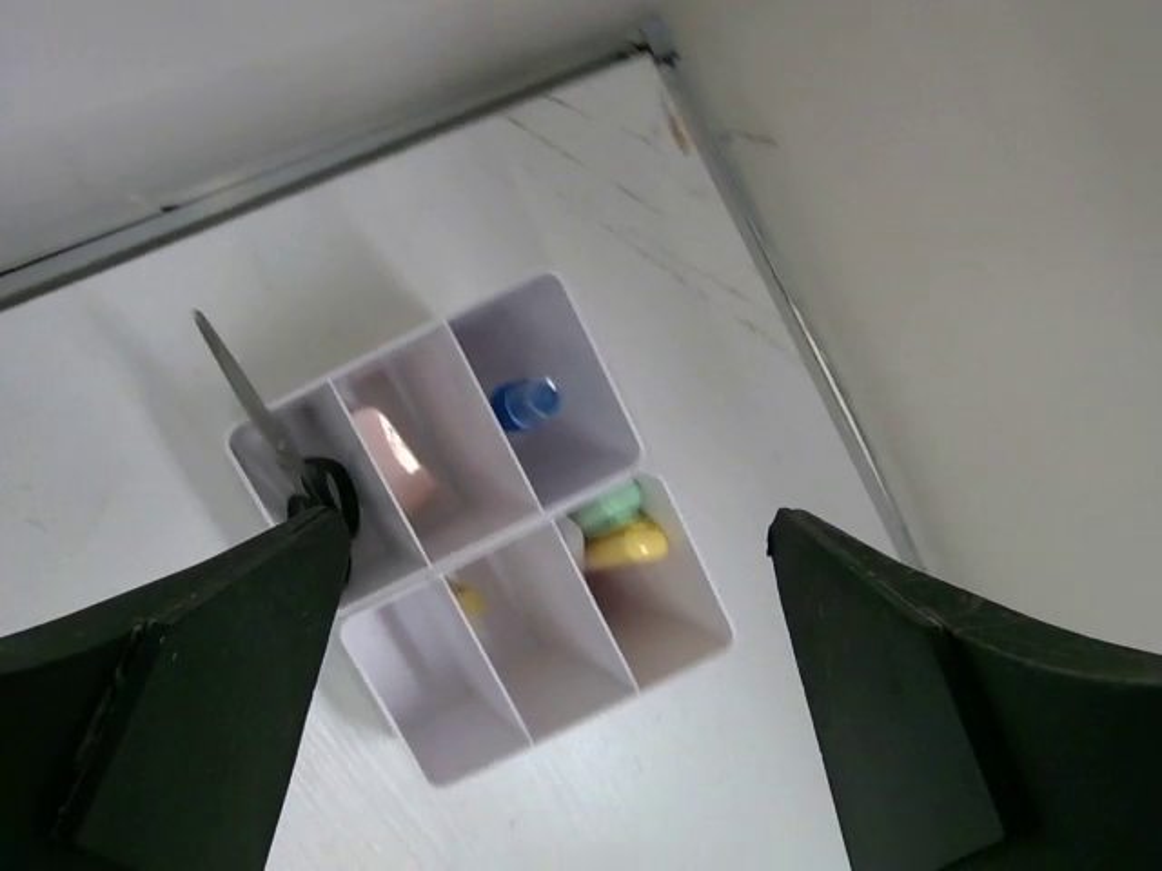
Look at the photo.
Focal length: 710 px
<question>Is a leftward move in the image the correct choice for getting from the scissors to the blue-capped bottle at pixel (527,403)?</question>
<answer>No</answer>
<question>To guard the blue-capped bottle at pixel (527,403) against a sideways collision with the scissors, on which side of the blue-capped bottle at pixel (527,403) should a bumper go, right or left?</question>
<answer>Left</answer>
